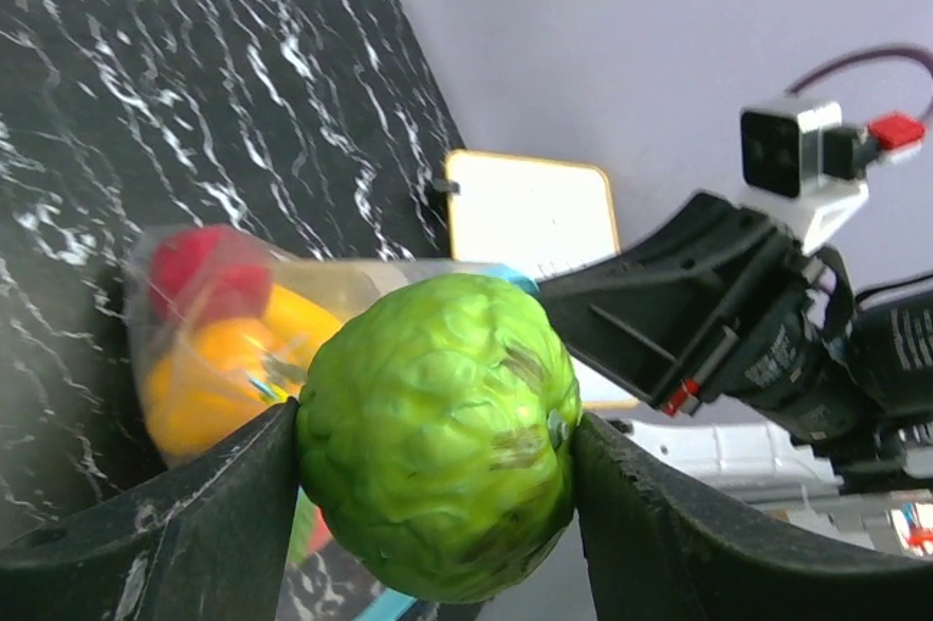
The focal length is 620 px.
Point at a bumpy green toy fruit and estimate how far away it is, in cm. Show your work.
Pixel: (439, 403)
Opposite edges: (370, 308), (527, 576)
Size in the image = √((527 − 370)² + (576 − 308)²) = 311 px
Real size ≈ 6.3 cm
Distance from the camera = focal length × real size ÷ size in the image = 620 × 6.3 ÷ 311 = 12.6 cm
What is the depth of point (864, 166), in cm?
27.7
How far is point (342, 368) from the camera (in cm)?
12.7
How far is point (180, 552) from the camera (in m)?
0.080
